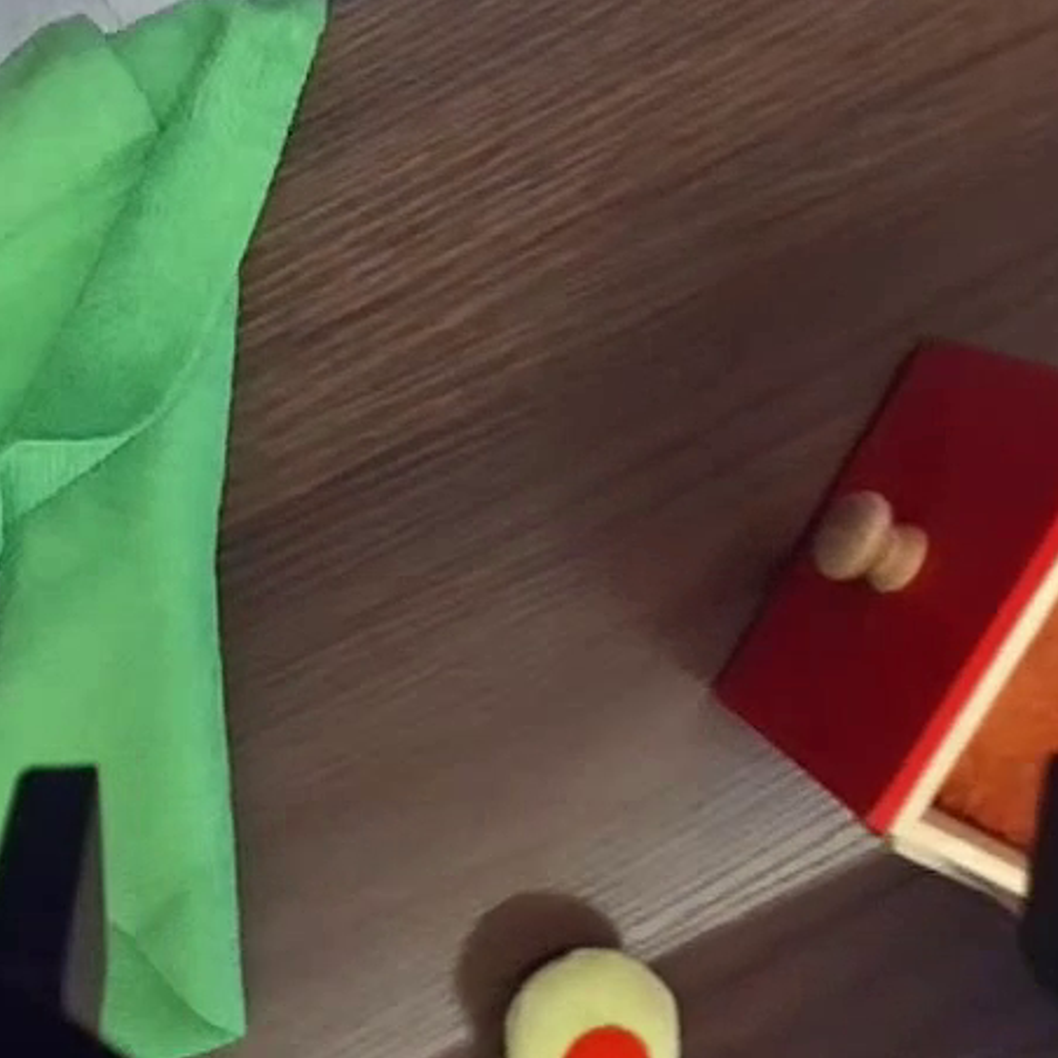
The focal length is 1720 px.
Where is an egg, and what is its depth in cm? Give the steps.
Location: (593, 1021)
Edges: (504, 1048), (677, 1038)
Span in the image = sqrt((677 - 504)^2 + (1048 - 1038)^2) = 173 px
Real span ≈ 4.9 cm
Distance = focal length * real span / span in the image = 1720 * 4.9 / 173 = 48.7 cm
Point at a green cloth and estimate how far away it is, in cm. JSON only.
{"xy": [71, 207], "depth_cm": 40.4}
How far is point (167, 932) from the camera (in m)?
0.453
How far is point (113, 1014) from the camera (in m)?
0.470
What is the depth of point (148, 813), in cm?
43.9
